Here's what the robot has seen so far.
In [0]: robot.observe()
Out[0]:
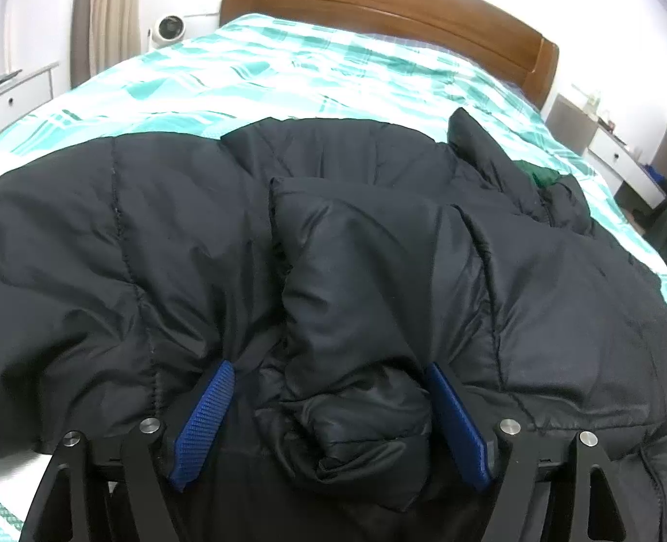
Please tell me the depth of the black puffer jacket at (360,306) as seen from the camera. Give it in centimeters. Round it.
10 cm
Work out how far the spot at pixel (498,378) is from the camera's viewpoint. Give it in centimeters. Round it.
10 cm
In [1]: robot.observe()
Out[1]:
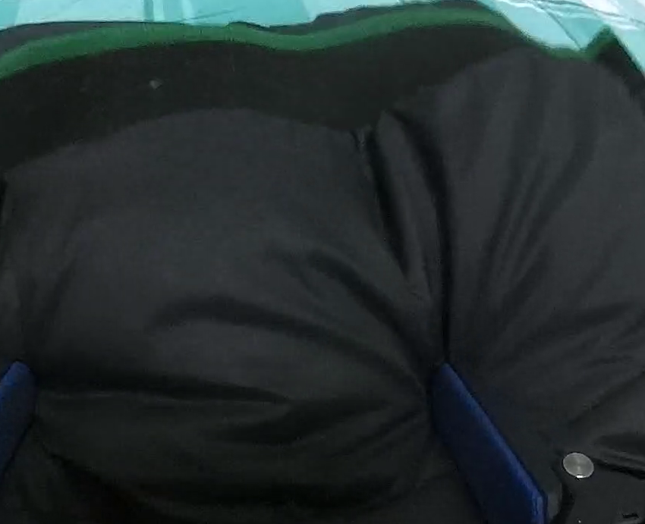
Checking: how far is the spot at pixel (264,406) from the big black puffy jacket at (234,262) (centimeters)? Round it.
3 cm
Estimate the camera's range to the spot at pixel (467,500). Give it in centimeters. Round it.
9 cm
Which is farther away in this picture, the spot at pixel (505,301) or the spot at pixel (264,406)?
The spot at pixel (505,301)
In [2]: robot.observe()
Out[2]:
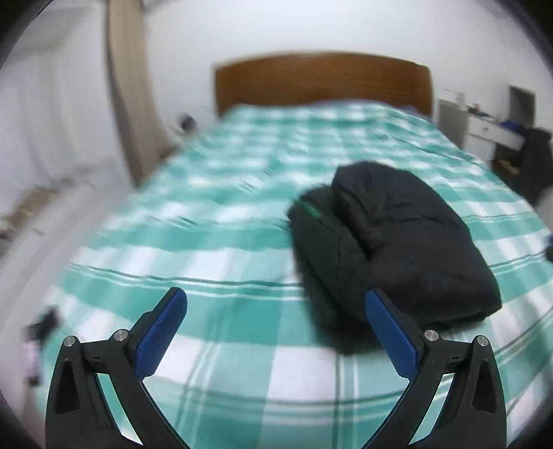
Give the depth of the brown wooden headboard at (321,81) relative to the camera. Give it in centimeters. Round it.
137 cm
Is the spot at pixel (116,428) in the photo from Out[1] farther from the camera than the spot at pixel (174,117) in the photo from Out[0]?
No
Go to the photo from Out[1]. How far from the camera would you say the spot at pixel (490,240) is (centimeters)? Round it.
12 cm
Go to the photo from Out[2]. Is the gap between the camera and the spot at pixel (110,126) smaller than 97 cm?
No
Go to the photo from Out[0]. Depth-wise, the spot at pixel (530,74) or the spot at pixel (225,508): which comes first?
The spot at pixel (225,508)
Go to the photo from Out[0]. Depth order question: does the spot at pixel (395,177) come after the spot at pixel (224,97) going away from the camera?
No
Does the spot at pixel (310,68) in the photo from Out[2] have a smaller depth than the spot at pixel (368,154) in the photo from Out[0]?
No
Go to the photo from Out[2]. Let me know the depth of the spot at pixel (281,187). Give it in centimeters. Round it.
58 cm
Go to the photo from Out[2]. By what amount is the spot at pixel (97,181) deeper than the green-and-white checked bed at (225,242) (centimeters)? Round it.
84 cm
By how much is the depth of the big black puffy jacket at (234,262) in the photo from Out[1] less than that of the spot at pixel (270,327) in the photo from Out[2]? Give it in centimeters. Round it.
16 cm
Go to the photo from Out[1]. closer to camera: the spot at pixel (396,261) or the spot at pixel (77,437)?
The spot at pixel (77,437)
